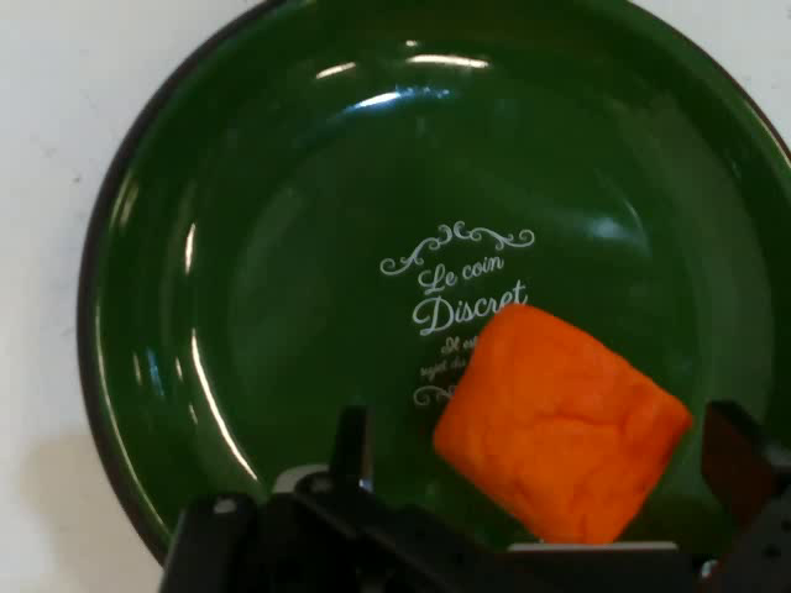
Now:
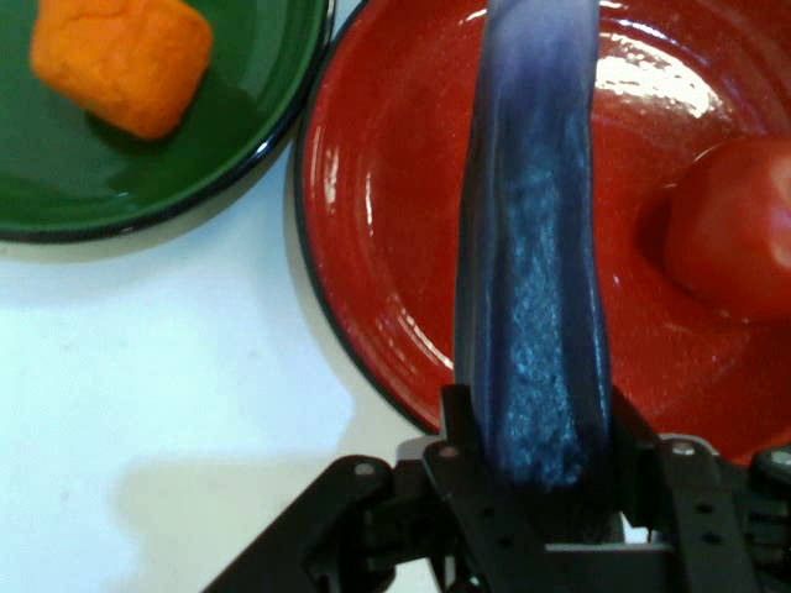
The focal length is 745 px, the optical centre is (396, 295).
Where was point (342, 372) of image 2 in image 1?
out of view
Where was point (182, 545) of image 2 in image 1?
out of view
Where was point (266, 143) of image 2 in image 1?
out of view
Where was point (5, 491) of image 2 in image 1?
out of view
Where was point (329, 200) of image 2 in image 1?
out of view
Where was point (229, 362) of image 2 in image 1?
out of view
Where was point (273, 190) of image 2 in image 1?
out of view
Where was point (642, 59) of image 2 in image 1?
out of view
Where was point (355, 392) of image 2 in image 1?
out of view
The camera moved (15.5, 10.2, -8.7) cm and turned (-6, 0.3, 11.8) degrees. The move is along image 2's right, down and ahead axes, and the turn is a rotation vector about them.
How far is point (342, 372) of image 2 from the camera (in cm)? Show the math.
Same point in image 1: out of view, so can't triangulate
Depth ≈ 31.1 cm
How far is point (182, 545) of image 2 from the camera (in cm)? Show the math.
Same point in image 1: out of view, so can't triangulate
Depth ≈ 29.5 cm
